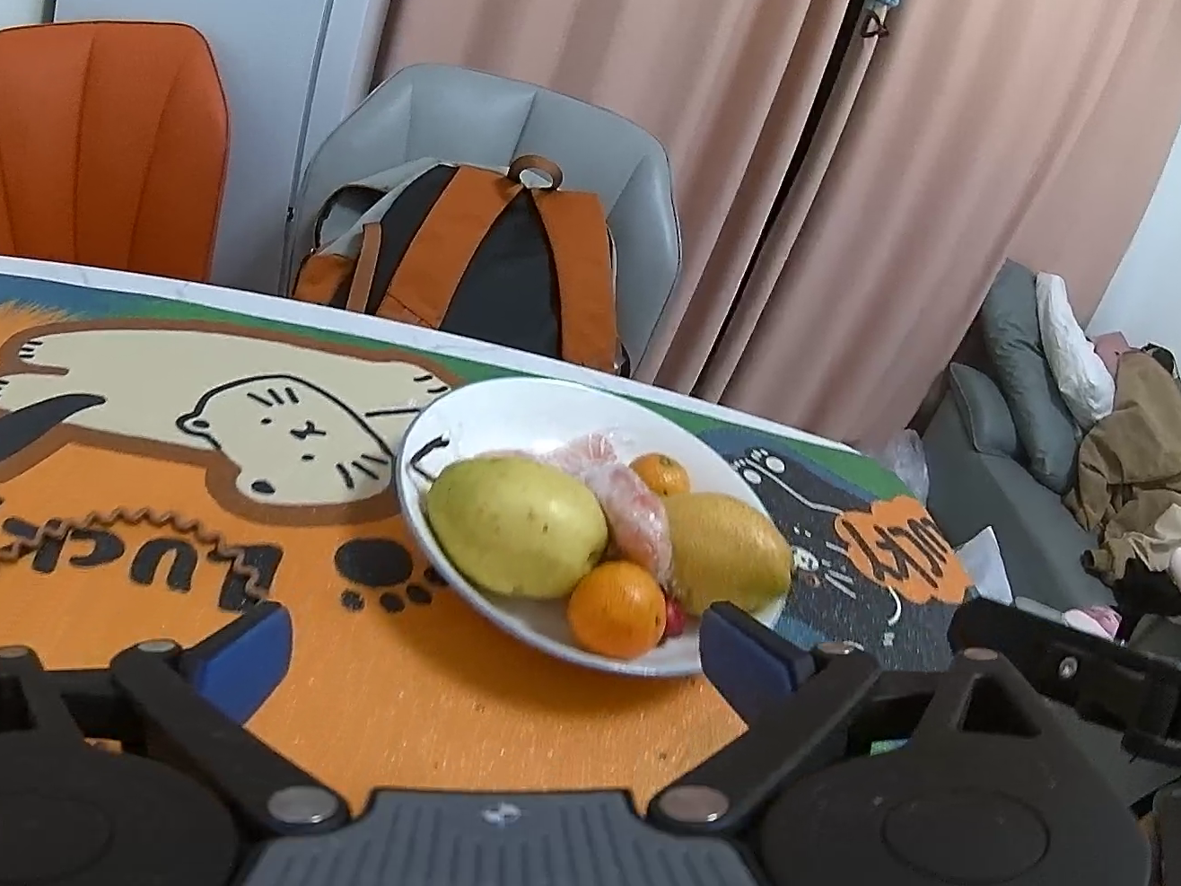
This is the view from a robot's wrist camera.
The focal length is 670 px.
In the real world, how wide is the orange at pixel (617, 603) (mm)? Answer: 40 millimeters
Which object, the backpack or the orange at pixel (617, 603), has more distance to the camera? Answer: the backpack
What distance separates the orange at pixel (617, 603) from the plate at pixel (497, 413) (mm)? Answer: 150 millimeters
